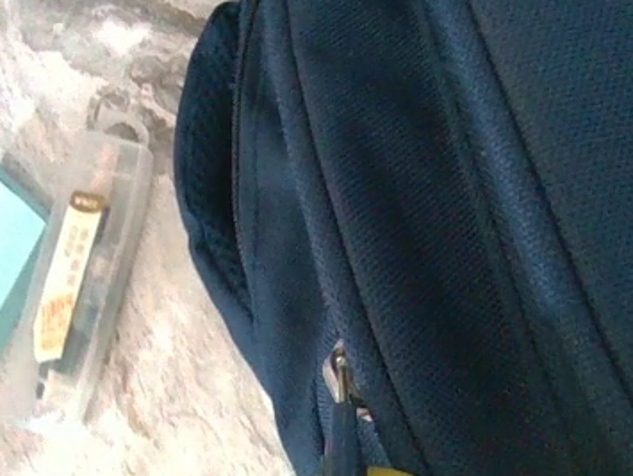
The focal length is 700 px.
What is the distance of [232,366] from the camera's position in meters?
0.256

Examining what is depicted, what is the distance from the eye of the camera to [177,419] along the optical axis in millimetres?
265

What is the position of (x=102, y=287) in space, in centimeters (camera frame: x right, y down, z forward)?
(-8.7, 2.1, 28.6)

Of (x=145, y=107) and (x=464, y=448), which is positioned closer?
(x=464, y=448)

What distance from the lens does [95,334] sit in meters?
0.285

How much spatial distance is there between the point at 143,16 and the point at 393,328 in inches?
10.62

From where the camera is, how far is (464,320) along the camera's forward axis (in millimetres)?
108

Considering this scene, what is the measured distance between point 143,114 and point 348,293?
0.758ft

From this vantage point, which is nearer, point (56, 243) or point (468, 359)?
point (468, 359)

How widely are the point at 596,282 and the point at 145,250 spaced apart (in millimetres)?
229

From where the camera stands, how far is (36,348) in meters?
0.290

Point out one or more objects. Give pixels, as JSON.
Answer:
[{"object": "small clear-cased beige block", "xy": [84, 279]}, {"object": "backpack", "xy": [617, 91]}]

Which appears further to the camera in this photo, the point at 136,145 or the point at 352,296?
the point at 136,145

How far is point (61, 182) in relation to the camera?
32.4 centimetres

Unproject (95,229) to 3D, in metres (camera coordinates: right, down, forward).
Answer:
(-0.091, -0.004, 0.289)

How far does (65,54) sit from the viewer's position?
35.8 cm

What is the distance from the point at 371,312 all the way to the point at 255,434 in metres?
0.153

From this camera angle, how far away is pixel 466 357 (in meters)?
0.106
